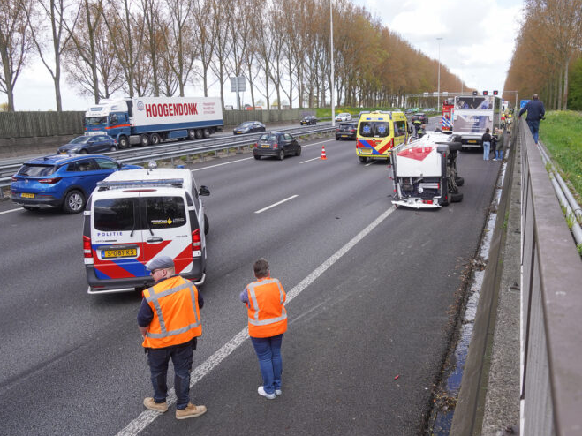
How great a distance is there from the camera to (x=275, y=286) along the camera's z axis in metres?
5.07

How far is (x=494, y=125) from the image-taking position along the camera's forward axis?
28304mm

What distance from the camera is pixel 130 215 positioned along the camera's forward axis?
25.0ft

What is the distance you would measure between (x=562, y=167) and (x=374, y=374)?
29.9ft

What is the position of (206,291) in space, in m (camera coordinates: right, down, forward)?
(-1.40, 1.22, 8.24)

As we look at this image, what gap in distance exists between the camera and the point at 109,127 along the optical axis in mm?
35476

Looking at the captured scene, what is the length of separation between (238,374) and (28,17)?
49.1 meters

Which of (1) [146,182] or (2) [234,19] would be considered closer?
(1) [146,182]

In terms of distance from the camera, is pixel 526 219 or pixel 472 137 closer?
pixel 526 219

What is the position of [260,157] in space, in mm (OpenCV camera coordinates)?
(-1752, -3442, 28428)

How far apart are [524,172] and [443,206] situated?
425 cm

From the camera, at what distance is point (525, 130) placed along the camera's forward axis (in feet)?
51.2

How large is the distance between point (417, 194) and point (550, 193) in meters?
9.16

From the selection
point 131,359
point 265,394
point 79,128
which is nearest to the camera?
point 265,394

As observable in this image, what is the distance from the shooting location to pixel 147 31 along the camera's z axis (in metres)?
61.3

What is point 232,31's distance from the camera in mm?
69159

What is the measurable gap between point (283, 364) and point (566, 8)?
66601mm

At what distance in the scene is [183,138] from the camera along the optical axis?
42.7 meters

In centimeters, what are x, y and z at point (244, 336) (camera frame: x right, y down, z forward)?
(-61, 156, 657)

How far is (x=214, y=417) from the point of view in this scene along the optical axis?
485 cm

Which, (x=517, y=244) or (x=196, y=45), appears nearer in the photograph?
(x=517, y=244)

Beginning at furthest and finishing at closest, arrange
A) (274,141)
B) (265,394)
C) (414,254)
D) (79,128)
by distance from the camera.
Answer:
(79,128) → (274,141) → (414,254) → (265,394)

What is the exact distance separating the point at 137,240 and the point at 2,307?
242cm
